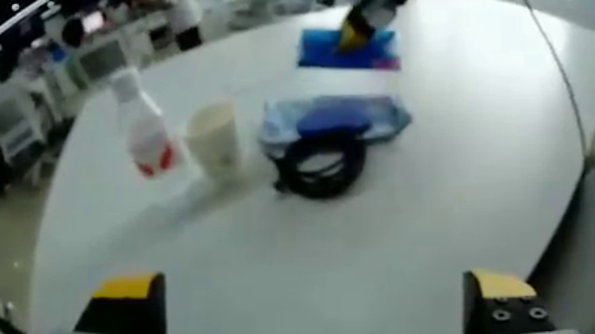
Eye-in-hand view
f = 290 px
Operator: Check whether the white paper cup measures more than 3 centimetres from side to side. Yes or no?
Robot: yes
